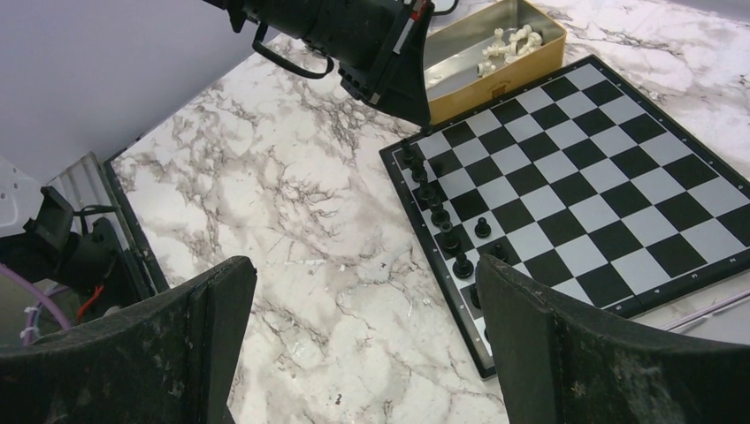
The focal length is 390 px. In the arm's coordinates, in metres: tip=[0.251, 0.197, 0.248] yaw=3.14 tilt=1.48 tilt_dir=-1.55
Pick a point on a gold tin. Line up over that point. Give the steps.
Gold tin: at (500, 81)
Spot straight below the gripper: (441, 381)
Gap right in the image ≈ 0.105 m
Gap up in the image ≈ 0.316 m
Image right, in the arm's axes = (cos(yaw), sin(yaw)) = (cos(3.14), sin(3.14)) = (-1.000, 0.002)
Image up, in the arm's axes = (-sin(yaw), cos(yaw)) = (-0.002, -1.000)
Move = gap right × image right + gap up × image up = 0.105 × (-1.000, 0.002) + 0.316 × (-0.002, -1.000) = (-0.106, -0.316) m
Goal = tip + move = (0.251, 0.197) + (-0.106, -0.316) = (0.145, -0.119) m
Distance to move = √((-0.106)² + (-0.316)²) = 0.333 m
Lined up already (within 0.02 m)? 0.333 ≥ 0.02, so no
